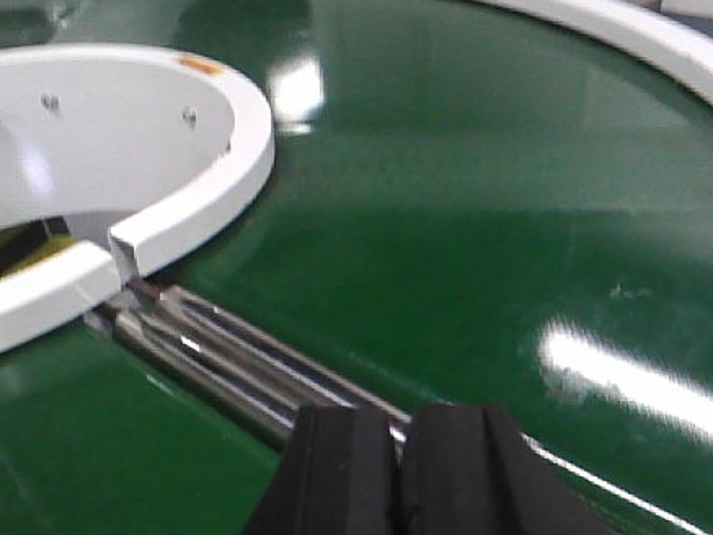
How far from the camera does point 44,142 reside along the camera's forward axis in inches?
41.98

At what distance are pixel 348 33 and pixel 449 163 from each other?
0.435m

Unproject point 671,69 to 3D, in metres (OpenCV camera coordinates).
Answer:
(0.375, -0.237, 0.947)

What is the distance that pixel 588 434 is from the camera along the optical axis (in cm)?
50.0

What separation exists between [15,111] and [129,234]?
49.1cm

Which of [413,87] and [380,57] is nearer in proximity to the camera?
[413,87]

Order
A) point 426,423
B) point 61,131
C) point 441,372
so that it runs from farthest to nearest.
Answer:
point 61,131
point 441,372
point 426,423

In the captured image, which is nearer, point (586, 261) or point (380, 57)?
point (586, 261)

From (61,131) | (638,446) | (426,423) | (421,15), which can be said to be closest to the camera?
(426,423)

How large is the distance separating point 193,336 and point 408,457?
1.684ft

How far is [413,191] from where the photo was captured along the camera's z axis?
76.3 centimetres

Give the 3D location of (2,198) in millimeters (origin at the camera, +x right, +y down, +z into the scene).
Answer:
(-462, -91, 1085)

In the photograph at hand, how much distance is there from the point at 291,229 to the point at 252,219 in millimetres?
42

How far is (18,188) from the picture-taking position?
3.564ft

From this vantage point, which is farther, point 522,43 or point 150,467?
point 522,43

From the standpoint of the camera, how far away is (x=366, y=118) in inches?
35.85

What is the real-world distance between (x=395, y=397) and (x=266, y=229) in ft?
0.803

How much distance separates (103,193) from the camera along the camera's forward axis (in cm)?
110.8

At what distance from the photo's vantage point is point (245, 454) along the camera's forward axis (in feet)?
1.662

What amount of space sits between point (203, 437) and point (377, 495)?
43.9 centimetres

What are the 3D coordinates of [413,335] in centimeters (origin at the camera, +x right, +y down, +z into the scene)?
(4.2, 4.9, 59.0)

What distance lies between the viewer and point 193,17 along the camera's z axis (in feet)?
4.100

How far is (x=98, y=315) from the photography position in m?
0.635
